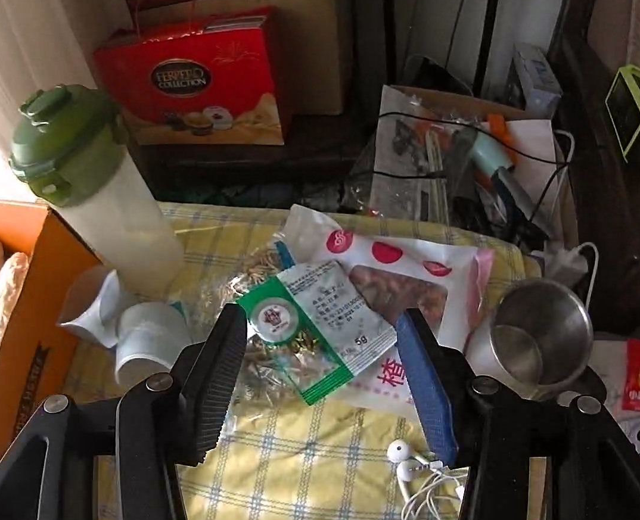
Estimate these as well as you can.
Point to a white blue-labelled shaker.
Not in this picture.

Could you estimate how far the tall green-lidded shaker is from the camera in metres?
0.185

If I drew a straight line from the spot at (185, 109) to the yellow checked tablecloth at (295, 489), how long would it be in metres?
0.604

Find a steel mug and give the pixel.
(538, 334)

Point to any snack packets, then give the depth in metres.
(324, 329), 0.238m

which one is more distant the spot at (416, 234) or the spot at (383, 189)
spot at (383, 189)

